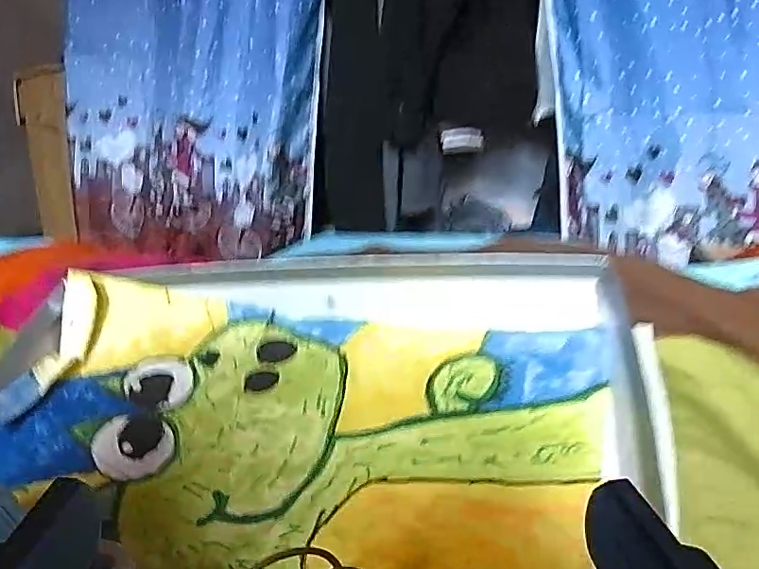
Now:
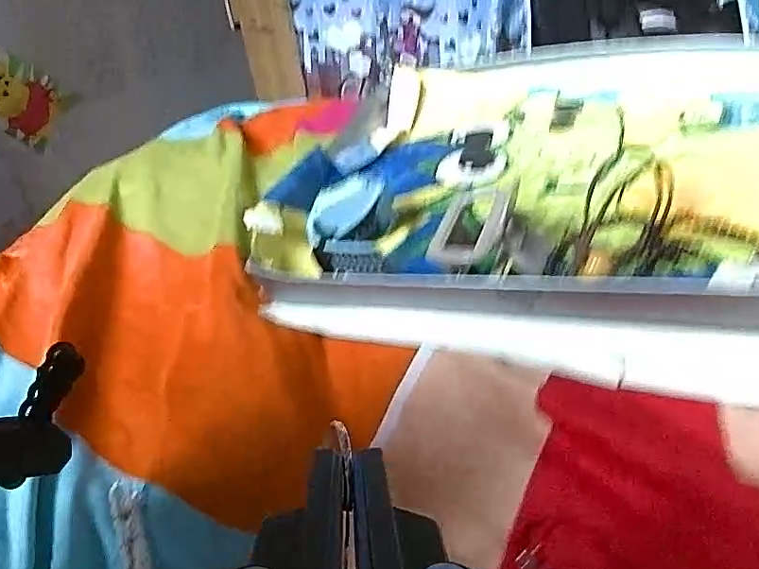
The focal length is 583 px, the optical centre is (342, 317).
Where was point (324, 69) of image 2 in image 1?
[94, 183]
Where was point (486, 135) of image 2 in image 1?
[164, 384]
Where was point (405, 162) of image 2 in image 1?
[64, 416]
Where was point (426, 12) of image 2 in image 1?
[202, 127]
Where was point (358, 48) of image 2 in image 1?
[131, 161]
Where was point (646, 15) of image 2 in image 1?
[449, 135]
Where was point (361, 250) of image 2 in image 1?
out of view
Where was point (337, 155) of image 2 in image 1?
out of view
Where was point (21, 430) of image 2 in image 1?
moved
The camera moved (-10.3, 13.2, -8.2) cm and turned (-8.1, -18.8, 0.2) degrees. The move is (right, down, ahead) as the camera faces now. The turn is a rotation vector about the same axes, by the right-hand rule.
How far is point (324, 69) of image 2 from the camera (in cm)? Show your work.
Match in image 1: (94, 183)
Lens distortion: too large to triangulate
Depth ≈ 131.0 cm
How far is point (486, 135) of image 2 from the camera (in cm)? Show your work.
Match in image 1: (164, 384)
Lens distortion: too large to triangulate
Depth ≈ 41.9 cm
